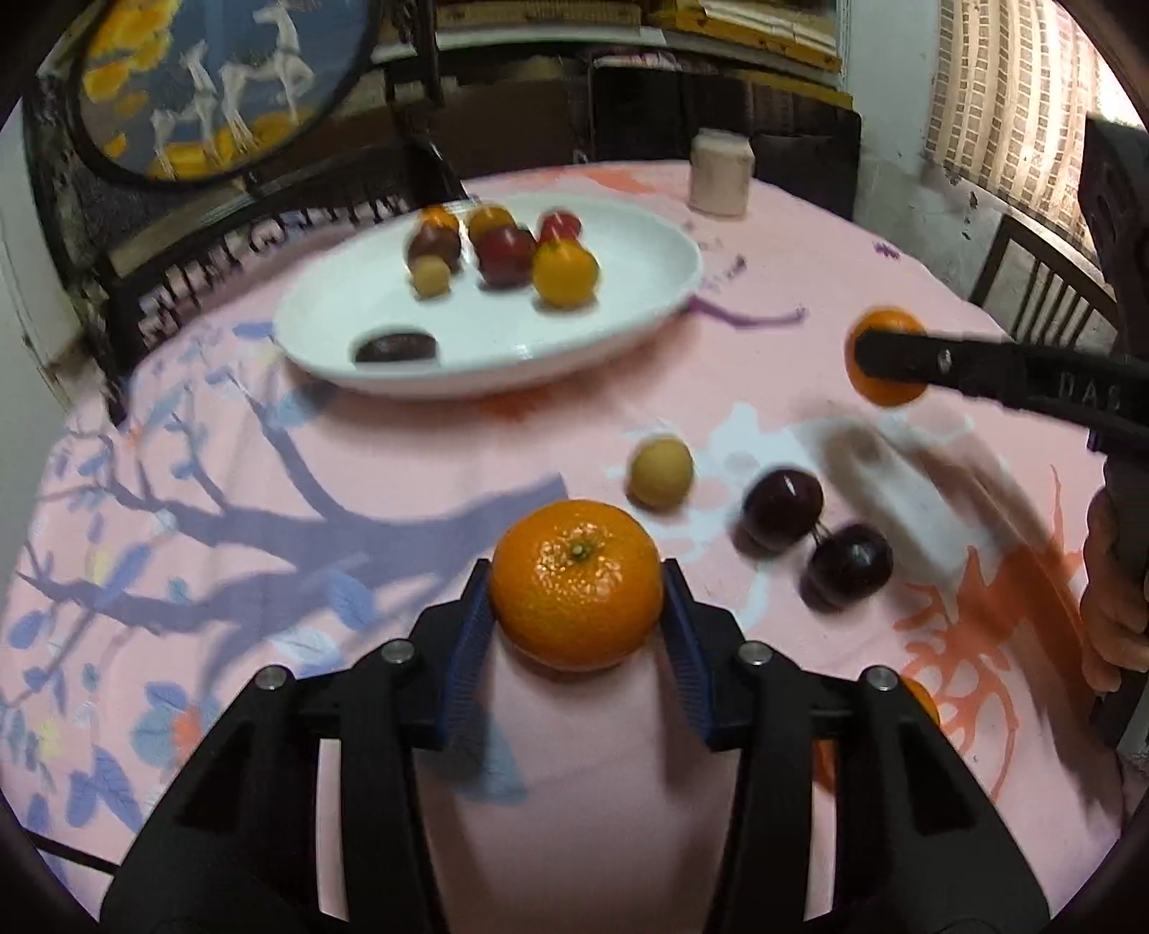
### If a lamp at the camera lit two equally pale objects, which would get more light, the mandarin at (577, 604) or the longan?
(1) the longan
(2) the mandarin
(2) the mandarin

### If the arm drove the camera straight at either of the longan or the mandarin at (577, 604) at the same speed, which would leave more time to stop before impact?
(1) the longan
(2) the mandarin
(1) the longan

